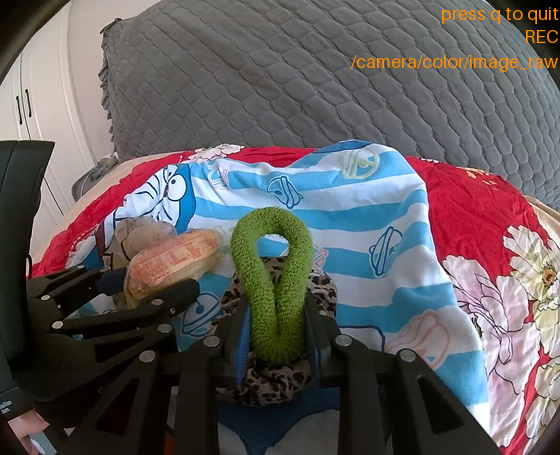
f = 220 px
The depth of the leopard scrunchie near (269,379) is 8 centimetres.
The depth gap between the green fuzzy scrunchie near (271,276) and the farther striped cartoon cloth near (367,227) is 6 centimetres.
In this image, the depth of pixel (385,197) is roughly 16 centimetres.
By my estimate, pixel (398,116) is 31 centimetres from the camera.
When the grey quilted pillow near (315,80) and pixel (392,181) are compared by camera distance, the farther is the grey quilted pillow near (315,80).
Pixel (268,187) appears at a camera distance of 21 centimetres.
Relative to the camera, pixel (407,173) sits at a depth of 15 centimetres.
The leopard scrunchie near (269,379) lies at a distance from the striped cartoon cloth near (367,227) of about 14 centimetres.
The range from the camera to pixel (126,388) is 4 centimetres.
